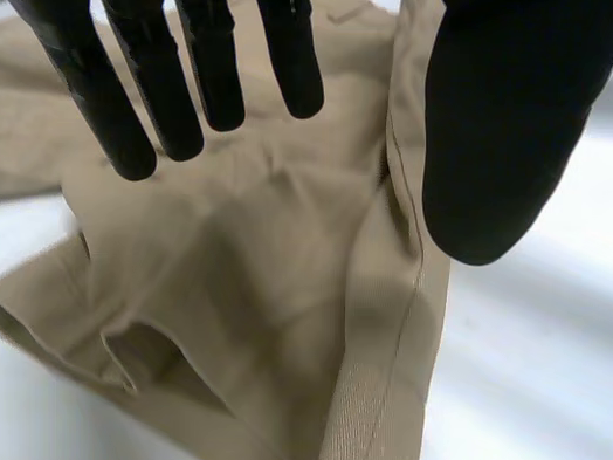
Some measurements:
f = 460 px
1. Along the viewing direction, how far away is the spot at pixel (507, 323)?
26.6 cm.
2. Give the depth of the spot at pixel (538, 261) relative to the camera.
29.2 cm.
3. Work out how far the spot at pixel (508, 286) is from the camera's viewpoint.
28.2 cm.
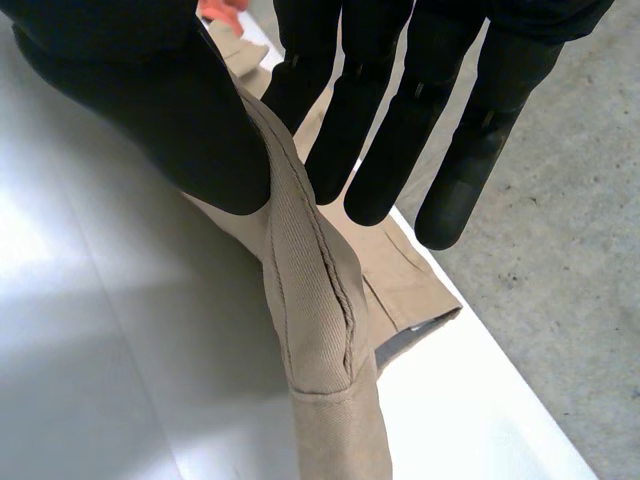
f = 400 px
4. Along the viewing direction, how far away is the spot at pixel (601, 331)?
52.2 cm.
5. Give the depth of the spot at pixel (487, 309) relative to the camera.
59.7 cm.
6. Work out how far the spot at pixel (398, 288) is from the camera's viewpoint.
42.1 cm.
